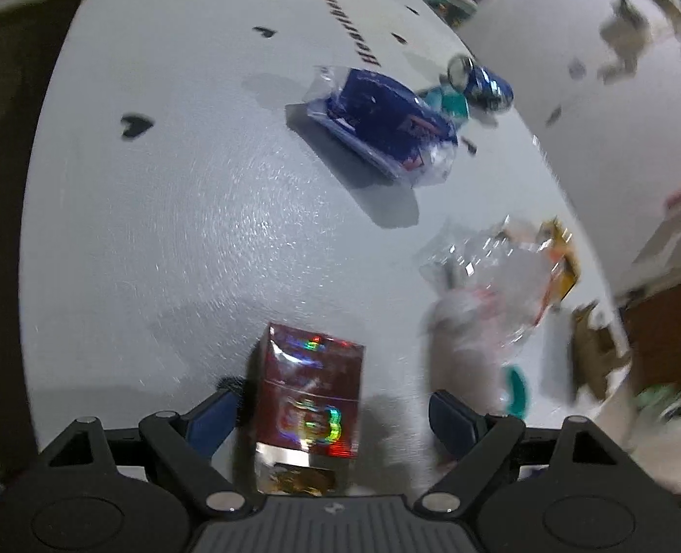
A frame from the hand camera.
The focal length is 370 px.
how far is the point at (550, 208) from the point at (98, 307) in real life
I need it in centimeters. 56 cm.
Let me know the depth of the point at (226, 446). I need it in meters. 0.17 m.
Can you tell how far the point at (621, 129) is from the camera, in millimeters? 767 mm.
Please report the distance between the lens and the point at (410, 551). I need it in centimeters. 4 cm.
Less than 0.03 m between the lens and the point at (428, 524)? No.
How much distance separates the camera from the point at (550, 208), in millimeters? 483 mm.
